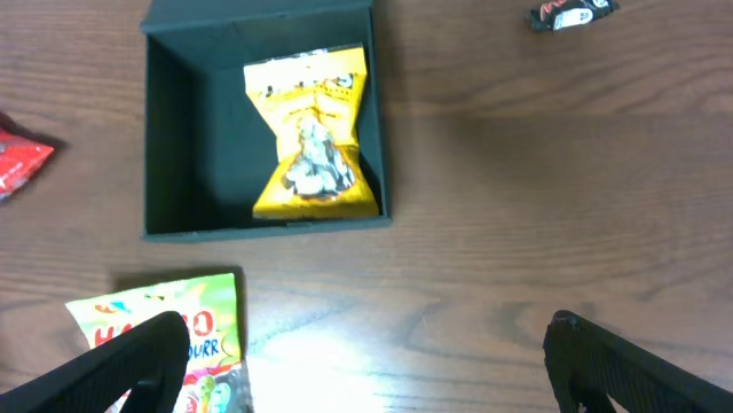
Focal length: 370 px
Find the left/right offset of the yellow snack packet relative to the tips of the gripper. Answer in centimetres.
left: 5.4
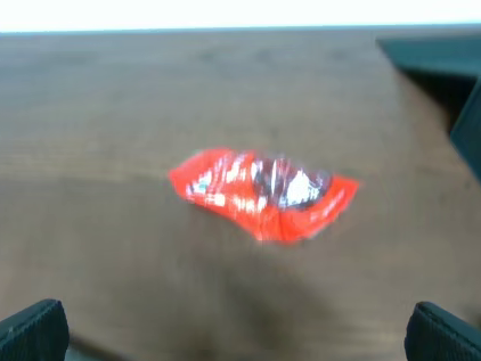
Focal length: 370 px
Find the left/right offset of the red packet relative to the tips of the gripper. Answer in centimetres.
right: 4.3
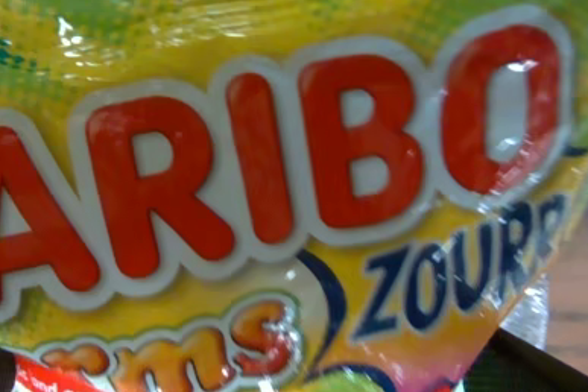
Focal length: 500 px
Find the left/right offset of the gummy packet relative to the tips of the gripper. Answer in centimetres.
left: 0.4
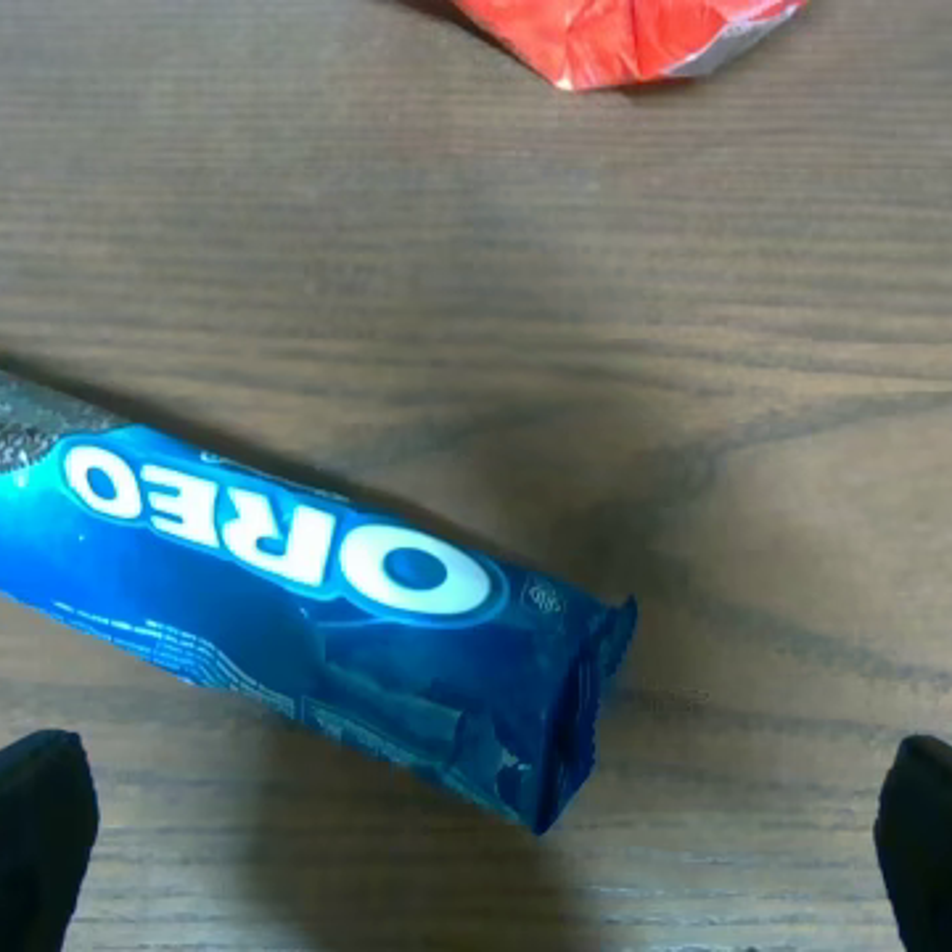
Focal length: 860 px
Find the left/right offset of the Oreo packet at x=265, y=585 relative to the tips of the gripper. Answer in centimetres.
left: 3.9
